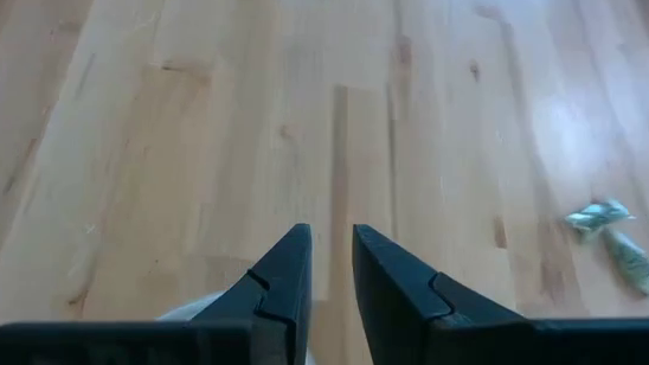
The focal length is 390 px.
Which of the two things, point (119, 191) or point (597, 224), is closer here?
point (119, 191)

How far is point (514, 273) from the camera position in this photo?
273mm

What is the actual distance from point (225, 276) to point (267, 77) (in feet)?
0.465

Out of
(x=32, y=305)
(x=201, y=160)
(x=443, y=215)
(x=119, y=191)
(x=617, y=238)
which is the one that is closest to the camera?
(x=32, y=305)

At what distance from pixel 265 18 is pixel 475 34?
19.2 cm

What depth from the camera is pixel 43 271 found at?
191 millimetres

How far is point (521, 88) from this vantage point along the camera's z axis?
0.346 meters

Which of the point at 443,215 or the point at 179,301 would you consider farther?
the point at 443,215

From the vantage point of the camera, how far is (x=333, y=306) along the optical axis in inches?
9.01

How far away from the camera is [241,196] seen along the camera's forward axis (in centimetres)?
23.7

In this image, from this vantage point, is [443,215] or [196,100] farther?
[443,215]

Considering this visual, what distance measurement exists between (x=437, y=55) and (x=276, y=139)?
0.168m

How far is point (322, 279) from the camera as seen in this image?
233 mm

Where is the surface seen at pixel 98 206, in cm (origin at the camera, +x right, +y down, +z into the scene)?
(-12.8, 1.4, 21.0)

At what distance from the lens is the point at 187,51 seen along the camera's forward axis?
0.864 feet

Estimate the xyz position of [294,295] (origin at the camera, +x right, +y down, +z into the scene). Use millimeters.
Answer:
(-5, 19, 66)

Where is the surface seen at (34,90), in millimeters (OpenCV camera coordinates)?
(-176, -56, 223)

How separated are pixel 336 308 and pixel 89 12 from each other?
256 mm

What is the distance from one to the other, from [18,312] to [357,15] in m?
0.305

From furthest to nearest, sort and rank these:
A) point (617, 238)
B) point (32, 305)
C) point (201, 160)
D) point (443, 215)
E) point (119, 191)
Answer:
point (617, 238) > point (443, 215) > point (201, 160) > point (119, 191) > point (32, 305)

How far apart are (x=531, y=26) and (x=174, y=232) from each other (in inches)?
14.85

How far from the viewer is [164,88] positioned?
24.8 cm

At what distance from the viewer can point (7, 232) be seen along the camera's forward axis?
0.192 metres
